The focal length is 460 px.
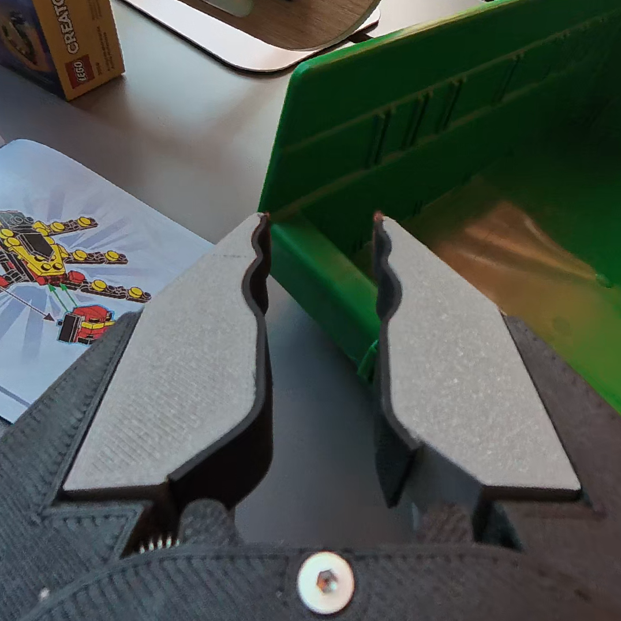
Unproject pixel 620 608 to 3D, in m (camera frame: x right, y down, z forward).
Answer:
(0.034, 0.032, 0.054)

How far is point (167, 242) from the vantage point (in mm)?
214

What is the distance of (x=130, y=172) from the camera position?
0.777ft

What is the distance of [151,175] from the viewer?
238mm

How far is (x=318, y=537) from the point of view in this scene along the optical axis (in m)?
0.163

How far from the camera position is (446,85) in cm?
18.2

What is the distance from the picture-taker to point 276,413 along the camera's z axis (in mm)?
183

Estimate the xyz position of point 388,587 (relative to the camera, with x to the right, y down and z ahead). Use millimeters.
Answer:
(8, 29, 53)

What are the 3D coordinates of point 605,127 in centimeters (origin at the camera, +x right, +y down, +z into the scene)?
(20.6, -13.0, 30.6)

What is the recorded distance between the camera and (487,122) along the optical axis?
0.231m

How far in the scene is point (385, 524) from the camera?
167 mm

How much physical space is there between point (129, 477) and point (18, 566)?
0.014m

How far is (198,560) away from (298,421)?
128mm

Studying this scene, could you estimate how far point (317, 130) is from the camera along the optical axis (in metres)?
0.149
